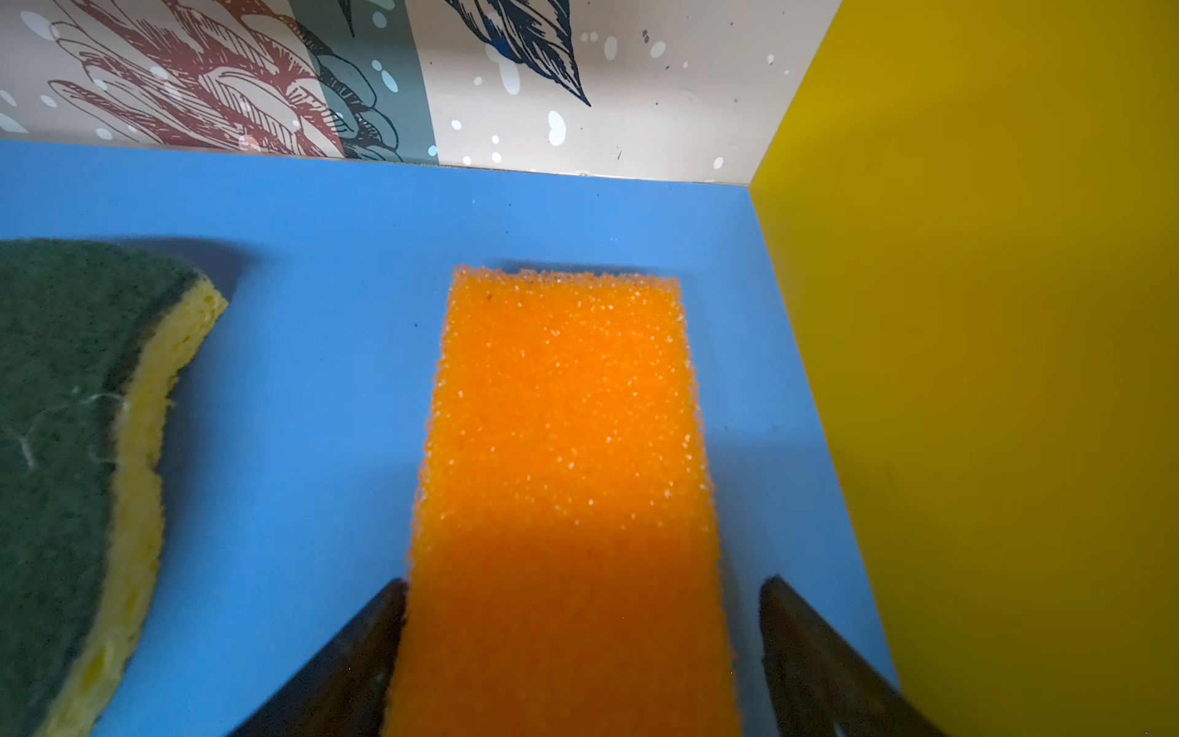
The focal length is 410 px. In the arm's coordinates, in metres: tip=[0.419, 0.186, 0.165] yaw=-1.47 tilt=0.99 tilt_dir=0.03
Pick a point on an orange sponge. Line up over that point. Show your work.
Orange sponge: pixel (560, 447)
Going straight down, the gripper lands at: (583, 594)
Gap right in the picture ≈ -0.006 m
Gap up in the picture ≈ 0.029 m
Picture right, in the arm's axes = (cos(yaw), sin(yaw)) = (cos(-1.47), sin(-1.47)) = (0.101, -0.995)
Picture up, in the arm's axes = (-sin(yaw), cos(yaw)) = (0.995, 0.101)
Move = gap right * picture right + gap up * picture up = -0.006 * (0.101, -0.995) + 0.029 * (0.995, 0.101) = (0.028, 0.009) m
Goal = tip + move = (0.419, 0.186) + (0.028, 0.009) = (0.447, 0.195) m
Distance to move = sqrt(0.028^2 + 0.009^2) = 0.029 m
Lined up to begin with (within 0.02 m)? 0.029 >= 0.02, so no
